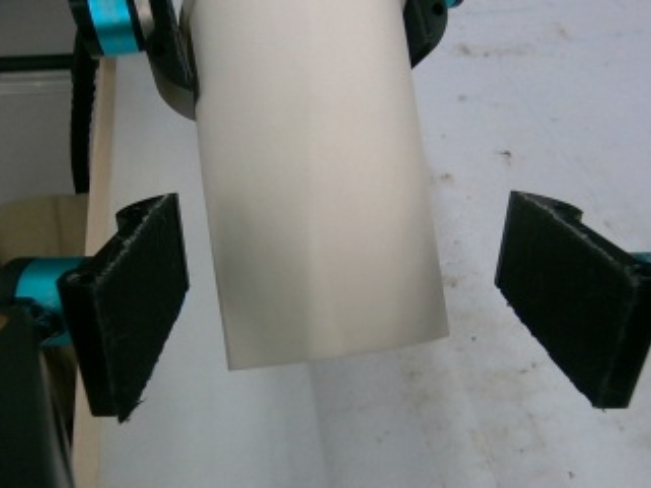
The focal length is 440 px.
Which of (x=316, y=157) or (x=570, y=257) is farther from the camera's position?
(x=316, y=157)

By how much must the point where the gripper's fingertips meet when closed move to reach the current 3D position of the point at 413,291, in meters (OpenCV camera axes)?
(0.018, 0.004, 0.001)

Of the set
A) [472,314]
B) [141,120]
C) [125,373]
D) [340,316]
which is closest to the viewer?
[125,373]

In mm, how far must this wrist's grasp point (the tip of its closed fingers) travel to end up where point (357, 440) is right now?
113

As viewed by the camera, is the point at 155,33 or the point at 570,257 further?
the point at 155,33

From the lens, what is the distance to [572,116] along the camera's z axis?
0.329 m

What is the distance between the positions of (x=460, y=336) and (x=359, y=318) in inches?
5.33

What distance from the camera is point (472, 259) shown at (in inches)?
9.93

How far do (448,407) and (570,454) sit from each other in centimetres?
5.5

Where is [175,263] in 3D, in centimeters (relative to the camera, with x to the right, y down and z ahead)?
(-3.5, 0.5, 10.2)

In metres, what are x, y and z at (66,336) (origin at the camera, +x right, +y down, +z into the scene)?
(-0.046, 0.016, 0.075)

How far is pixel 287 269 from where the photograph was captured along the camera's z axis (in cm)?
10.7

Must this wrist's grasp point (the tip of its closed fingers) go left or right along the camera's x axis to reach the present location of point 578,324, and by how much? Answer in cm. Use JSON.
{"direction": "right", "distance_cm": 4.2}

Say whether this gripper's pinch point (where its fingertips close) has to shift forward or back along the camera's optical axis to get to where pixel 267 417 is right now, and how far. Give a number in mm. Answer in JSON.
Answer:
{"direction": "forward", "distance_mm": 84}

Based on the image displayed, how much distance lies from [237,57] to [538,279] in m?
0.090

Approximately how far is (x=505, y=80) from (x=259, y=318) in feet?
1.049

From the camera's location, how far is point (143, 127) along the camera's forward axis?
0.968 feet

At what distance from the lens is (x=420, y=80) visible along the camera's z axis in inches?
13.45

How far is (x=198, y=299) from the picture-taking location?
22.6 centimetres

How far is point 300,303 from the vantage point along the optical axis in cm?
10.7

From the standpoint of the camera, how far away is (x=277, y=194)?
0.108m

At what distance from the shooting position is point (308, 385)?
0.206 meters

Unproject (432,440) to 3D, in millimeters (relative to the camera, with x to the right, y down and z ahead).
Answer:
(47, 87, 197)

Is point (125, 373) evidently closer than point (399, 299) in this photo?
Yes

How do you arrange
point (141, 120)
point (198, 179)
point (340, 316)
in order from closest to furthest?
point (340, 316)
point (198, 179)
point (141, 120)

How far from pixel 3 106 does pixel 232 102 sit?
132.1 cm

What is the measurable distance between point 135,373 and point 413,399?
15.4cm
